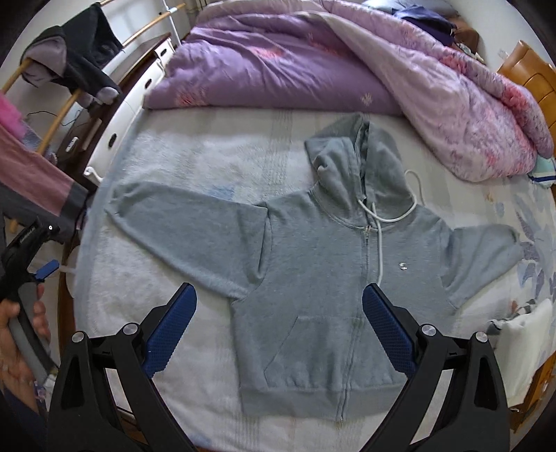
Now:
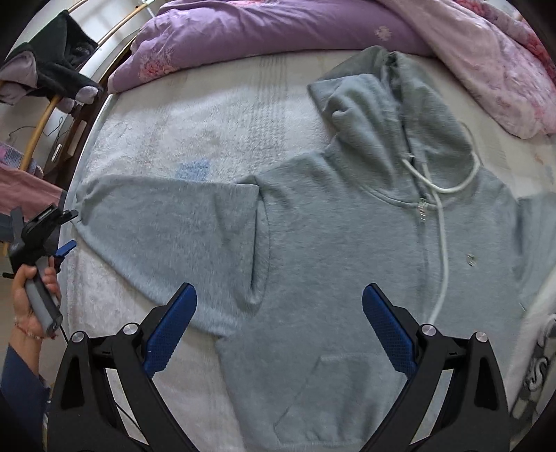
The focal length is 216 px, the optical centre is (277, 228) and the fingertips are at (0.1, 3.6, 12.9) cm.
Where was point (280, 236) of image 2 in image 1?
[278, 240]
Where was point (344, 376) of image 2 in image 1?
[313, 331]
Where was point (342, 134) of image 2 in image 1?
[321, 181]
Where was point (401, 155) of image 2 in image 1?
[357, 197]
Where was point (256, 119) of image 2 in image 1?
[268, 162]
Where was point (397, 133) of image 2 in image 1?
[357, 183]
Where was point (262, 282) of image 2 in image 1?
[265, 266]
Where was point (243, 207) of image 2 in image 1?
[257, 220]
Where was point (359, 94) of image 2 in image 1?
[336, 154]
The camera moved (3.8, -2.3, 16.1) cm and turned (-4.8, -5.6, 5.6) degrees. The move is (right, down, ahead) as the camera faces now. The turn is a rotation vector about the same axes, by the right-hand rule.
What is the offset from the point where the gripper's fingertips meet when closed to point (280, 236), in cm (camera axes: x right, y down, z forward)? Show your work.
Same point in image 1: (278, 240)
Lens distortion: small
With the camera's turn undone = (278, 240) rotated by (4.8, 5.6, -5.6) degrees = (299, 221)
Parallax in x = 299 − 280 = 19 px
Pixels from centre = 299 − 277 = 22 px
Depth = (focal length × move right − pixels from centre × move ahead) ÷ parallax = (216 × 3.8 − 22 × 16.1) ÷ 19 = (820.8 − 354.2) ÷ 19 = 466.6 ÷ 19 = 24.6 cm
Right of the camera = (x − centre x) × depth ÷ focal length = (280 − 277) × 24.6 ÷ 216 = 0.3 cm
Down from the camera = (y − centre y) × depth ÷ focal length = (236 − 228) × 24.6 ÷ 216 = 0.9 cm
Offset = (right, down, depth) − fingertips = (0.3, 0.9, 24.6) − (0.1, 3.6, 12.9) = (0.2, -2.7, 11.7) cm
Is that point where the fingertips would close? no
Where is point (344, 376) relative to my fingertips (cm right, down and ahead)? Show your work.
Same point in image 1: (313, 331)
Lens distortion: too large to triangulate
Depth ≈ 19.5 cm
Right of the camera ≈ 7.7 cm
Down from the camera ≈ 16.9 cm
Offset = (right, down, depth) − fingertips = (7.7, 16.9, 19.5) − (0.1, 3.6, 12.9) = (7.6, 13.3, 6.6) cm
Is that point where the fingertips would close? no
